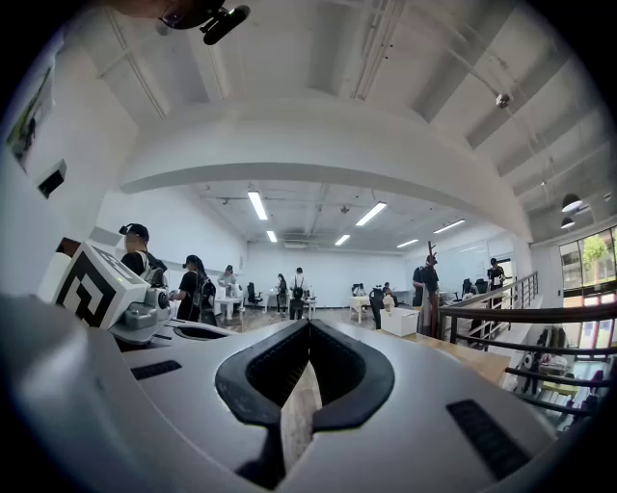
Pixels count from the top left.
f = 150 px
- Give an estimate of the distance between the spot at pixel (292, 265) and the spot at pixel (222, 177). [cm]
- They're about 463.9 centimeters apart.
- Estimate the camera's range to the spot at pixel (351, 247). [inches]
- I'd estimate 215.3 inches.
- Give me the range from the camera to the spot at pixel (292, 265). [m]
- Depth: 5.546 meters.
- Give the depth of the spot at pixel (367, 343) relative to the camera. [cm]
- I'd estimate 6.9 centimeters.
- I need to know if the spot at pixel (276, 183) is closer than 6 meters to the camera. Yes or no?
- yes
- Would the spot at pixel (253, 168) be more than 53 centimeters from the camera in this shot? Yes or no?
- yes
